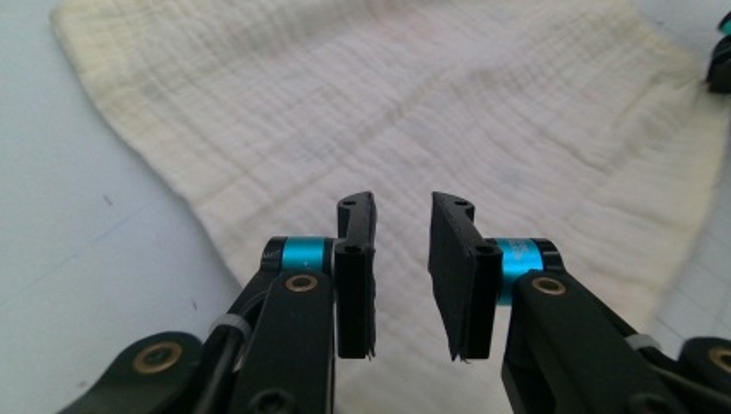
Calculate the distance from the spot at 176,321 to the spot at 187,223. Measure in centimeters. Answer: ~3.8 centimetres
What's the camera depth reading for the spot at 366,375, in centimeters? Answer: ~13.0 centimetres
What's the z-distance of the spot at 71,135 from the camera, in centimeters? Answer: ~15.7 centimetres
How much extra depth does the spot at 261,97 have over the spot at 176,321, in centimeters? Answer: ~4.9 centimetres
